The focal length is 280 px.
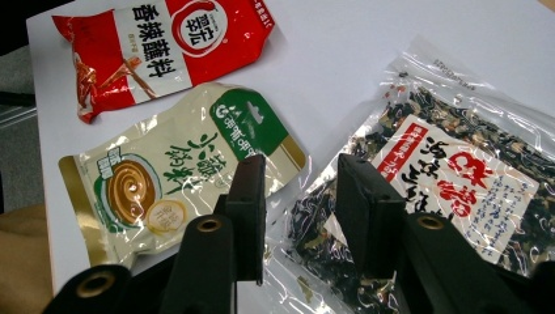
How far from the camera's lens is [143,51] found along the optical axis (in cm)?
29.8

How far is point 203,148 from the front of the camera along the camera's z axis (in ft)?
0.811

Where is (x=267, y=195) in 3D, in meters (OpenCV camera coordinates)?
(-0.007, 0.028, 0.217)

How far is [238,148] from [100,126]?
0.486ft

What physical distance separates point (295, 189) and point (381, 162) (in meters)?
0.069

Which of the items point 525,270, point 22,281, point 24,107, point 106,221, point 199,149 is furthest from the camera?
point 24,107

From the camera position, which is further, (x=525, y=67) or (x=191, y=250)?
(x=525, y=67)

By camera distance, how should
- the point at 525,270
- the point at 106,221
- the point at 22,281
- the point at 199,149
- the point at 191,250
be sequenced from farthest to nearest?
1. the point at 22,281
2. the point at 199,149
3. the point at 106,221
4. the point at 525,270
5. the point at 191,250

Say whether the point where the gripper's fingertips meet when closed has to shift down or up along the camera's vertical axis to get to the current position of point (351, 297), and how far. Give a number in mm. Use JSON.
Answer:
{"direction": "down", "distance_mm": 82}

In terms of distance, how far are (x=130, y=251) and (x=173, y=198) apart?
4.7cm

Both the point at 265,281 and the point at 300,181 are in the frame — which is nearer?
the point at 265,281

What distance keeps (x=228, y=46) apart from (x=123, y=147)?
5.60 inches

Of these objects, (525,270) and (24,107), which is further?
(24,107)

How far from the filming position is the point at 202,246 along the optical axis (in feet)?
0.202

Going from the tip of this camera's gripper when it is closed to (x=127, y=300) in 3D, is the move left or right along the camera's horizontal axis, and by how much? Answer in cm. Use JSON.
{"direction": "left", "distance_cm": 3.7}

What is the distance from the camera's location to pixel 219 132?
0.246 metres

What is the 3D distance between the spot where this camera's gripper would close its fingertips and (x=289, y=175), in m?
0.098

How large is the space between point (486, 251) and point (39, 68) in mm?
451

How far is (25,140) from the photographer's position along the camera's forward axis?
3.664ft

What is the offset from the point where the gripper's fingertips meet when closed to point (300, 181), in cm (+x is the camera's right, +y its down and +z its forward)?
(1.0, 1.0, 11.9)

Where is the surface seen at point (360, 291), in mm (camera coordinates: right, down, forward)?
(54, 86, 182)

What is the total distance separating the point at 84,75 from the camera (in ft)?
0.900

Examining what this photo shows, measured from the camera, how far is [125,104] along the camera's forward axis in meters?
0.277

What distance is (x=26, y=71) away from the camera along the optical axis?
1263 millimetres

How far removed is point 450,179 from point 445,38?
158mm

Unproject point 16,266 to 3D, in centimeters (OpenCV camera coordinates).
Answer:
(-26.0, 10.8, 28.3)

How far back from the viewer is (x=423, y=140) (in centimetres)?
21.8
